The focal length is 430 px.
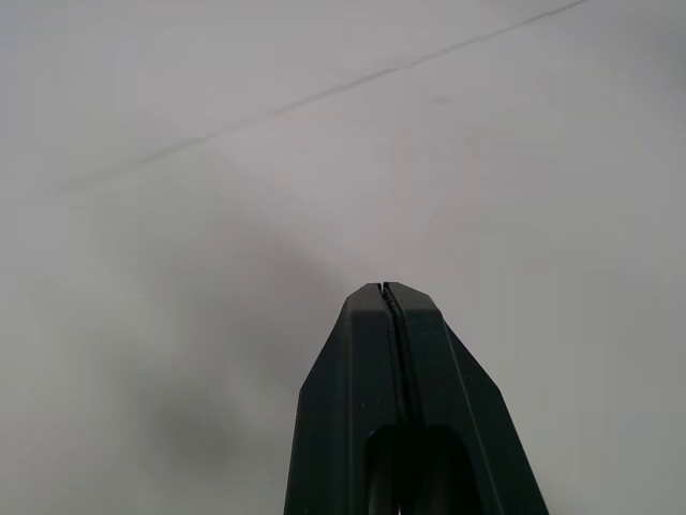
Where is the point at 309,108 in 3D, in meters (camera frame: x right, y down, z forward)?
(-0.019, -0.087, 0.242)

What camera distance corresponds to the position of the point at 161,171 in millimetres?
208

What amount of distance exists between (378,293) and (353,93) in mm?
198

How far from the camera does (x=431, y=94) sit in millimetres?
251

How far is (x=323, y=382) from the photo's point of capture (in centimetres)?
6.6

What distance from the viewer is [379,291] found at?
0.283 ft

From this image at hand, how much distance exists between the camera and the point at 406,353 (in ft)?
0.217

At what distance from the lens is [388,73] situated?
0.870 ft

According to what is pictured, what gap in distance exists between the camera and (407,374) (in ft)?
0.209

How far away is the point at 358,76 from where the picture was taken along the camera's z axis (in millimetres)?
263

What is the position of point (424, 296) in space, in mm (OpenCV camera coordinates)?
(15, 7, 80)

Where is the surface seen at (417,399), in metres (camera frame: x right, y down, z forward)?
(0.011, 0.020, 0.060)

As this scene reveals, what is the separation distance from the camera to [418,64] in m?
0.271
